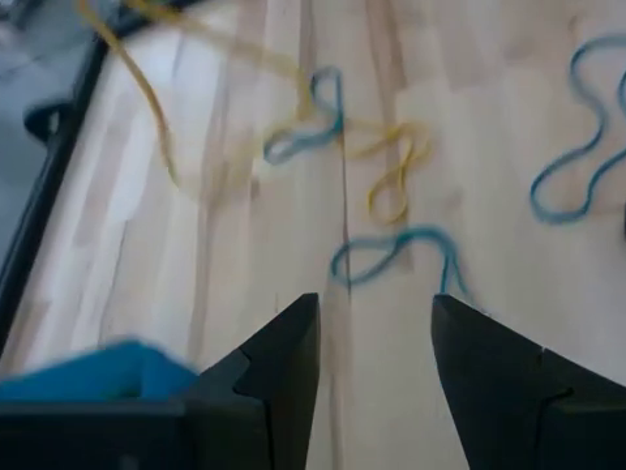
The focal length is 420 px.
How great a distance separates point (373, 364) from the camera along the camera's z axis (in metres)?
0.249

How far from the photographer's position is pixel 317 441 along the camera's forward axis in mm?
244

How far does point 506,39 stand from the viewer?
311mm

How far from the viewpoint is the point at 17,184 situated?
96.38 inches

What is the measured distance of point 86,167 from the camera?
505 millimetres

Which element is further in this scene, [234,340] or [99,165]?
[99,165]

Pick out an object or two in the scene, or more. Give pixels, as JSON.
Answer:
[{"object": "blue-green band", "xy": [394, 252]}]

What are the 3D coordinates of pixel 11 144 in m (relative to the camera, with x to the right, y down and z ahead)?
(-1.878, -0.564, 2.735)

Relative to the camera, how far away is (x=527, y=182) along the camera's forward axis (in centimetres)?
25.4

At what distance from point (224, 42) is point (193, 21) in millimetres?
92

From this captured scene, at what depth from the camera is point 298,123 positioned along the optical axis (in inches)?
14.72

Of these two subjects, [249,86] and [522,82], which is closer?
[522,82]

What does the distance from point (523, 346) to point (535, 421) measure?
17mm

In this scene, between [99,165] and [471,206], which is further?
[99,165]

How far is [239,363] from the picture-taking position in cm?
6.9

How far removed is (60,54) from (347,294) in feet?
11.747

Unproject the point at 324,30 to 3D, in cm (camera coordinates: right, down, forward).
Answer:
(1.1, -20.1, 41.6)

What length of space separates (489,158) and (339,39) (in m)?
0.205
